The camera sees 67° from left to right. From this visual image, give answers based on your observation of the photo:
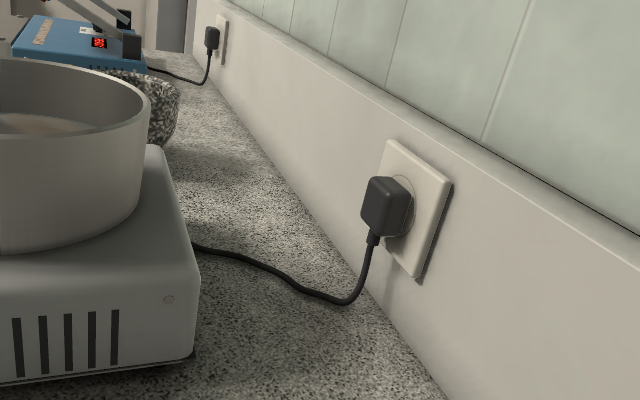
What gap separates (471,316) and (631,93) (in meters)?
0.164

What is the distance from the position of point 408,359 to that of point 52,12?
10.099 ft

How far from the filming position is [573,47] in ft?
0.964

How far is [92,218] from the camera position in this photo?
0.953 ft

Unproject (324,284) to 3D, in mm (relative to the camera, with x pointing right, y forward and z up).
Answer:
(4, 442, -78)

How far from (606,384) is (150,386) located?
25.9 cm

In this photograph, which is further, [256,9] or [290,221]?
[256,9]

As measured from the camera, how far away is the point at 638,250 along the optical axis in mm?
244

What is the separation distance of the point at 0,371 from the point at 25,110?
8.15 inches

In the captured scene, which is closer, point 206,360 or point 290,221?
point 206,360

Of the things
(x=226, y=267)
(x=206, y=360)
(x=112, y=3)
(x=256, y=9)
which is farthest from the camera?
(x=112, y=3)

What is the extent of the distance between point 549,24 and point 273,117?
433 mm

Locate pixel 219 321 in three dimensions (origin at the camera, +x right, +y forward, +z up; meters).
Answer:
(-0.077, 0.370, -0.094)

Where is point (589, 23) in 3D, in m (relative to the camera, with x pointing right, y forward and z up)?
(0.160, 0.284, 0.105)

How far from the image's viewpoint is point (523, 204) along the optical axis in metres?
0.284

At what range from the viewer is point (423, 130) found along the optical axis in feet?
1.237

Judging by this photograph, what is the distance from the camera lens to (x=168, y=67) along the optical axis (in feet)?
3.563

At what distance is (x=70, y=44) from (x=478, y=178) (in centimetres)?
78.9

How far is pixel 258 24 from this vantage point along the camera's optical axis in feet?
2.615

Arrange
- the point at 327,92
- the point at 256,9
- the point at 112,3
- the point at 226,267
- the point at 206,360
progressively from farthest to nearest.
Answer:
the point at 112,3 > the point at 256,9 > the point at 327,92 > the point at 226,267 > the point at 206,360

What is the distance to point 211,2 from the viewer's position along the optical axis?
3.478ft

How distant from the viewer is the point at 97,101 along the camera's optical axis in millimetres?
376
